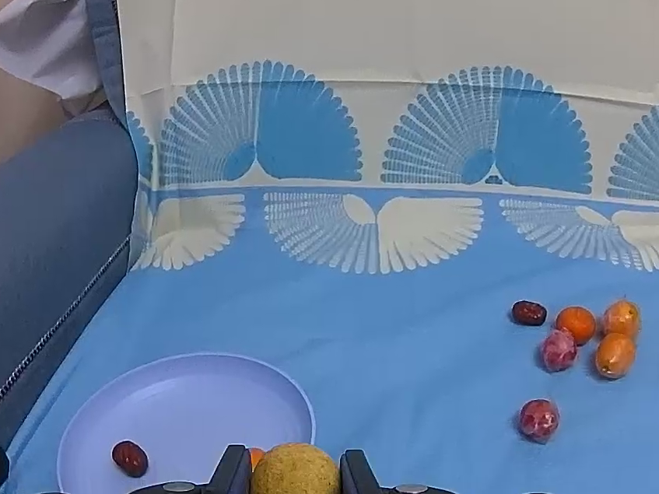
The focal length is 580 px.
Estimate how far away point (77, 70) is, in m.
0.764
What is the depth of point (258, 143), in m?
0.723
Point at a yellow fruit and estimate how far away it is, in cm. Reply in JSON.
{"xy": [294, 483], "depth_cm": 12.6}
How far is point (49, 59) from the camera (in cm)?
74.1
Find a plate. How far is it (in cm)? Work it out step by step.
Location: (182, 409)
Opposite edges: (58, 456), (299, 389)
Size in the image = √((299 − 58)² + (456 − 389)²) = 250 px
True size ≈ 19.9 cm
Depth = focal length × true size / size in the image = 580 × 19.9 / 250 = 46.2 cm
